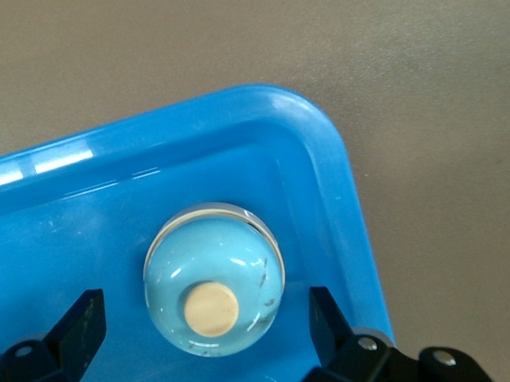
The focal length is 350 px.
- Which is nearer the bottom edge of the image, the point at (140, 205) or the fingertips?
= the fingertips
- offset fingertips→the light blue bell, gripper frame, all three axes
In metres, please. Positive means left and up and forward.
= -0.005, 0.022, -0.032
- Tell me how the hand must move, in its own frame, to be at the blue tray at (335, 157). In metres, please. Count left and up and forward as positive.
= -0.051, 0.067, -0.025
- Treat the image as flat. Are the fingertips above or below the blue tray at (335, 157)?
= below
